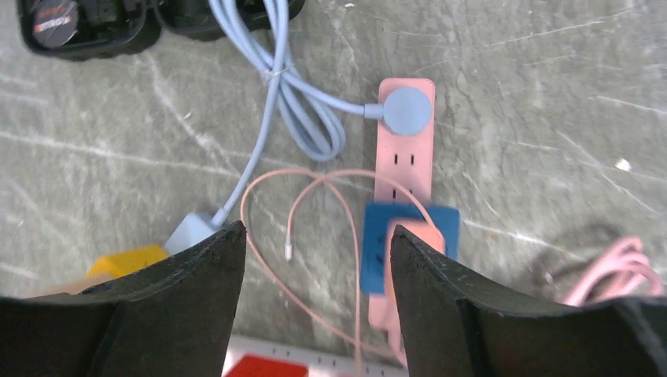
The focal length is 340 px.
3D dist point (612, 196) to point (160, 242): 406 mm.
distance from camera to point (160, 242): 341 mm.
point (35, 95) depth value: 369 mm.
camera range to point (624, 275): 260 mm.
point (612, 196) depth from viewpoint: 268 mm.
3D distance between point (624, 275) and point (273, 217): 291 mm.
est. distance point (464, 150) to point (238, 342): 273 mm.
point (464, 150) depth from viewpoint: 288 mm.
